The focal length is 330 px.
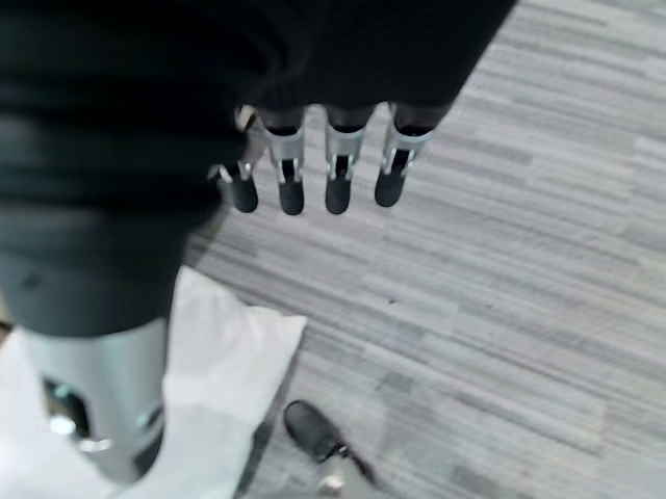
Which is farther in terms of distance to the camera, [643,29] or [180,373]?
[643,29]

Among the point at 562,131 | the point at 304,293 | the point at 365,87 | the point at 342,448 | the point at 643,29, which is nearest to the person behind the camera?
the point at 365,87

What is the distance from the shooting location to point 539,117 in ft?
2.52

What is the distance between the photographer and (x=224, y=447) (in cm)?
41.6

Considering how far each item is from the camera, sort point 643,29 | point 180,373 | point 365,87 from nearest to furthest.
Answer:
point 365,87
point 180,373
point 643,29

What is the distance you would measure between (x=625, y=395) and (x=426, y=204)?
47.3 centimetres

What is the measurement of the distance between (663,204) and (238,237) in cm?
88.0

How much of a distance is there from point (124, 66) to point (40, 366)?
51 mm

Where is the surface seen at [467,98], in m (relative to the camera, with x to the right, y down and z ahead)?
(0.368, -0.409, 0.807)

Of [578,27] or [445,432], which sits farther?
[578,27]

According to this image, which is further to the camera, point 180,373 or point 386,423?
point 386,423

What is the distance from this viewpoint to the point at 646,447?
1.668 feet

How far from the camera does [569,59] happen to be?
2.717 ft

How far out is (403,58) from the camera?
7.0 centimetres

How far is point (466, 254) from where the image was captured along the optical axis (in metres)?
0.65

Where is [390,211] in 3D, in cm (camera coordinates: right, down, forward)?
(15.8, -11.6, 70.6)

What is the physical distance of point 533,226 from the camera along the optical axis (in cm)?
66.5

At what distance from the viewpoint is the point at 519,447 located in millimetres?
524

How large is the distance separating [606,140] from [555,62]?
259mm

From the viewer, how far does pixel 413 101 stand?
8.4 centimetres

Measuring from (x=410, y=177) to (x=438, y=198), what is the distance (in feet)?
0.26

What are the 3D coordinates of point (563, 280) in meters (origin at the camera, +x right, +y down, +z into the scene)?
(0.461, 0.028, 0.618)

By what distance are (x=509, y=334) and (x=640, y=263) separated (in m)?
0.30
